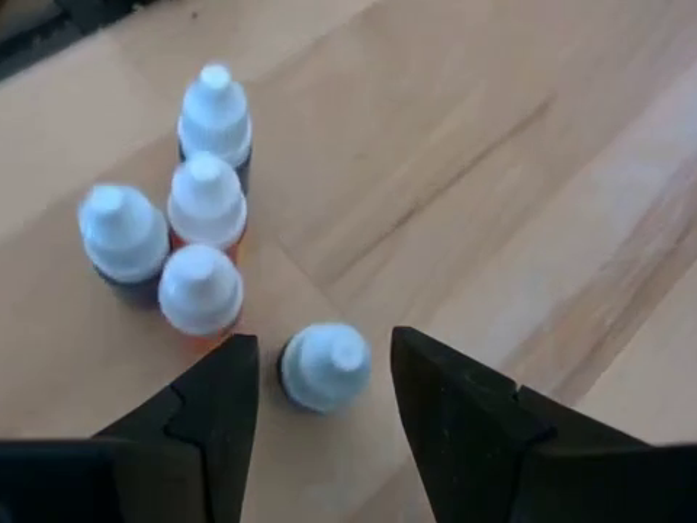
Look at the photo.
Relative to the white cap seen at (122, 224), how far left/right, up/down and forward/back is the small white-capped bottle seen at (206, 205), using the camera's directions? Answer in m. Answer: 0.015 right, 0.004 up and 0.005 forward
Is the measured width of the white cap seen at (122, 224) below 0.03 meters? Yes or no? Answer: yes
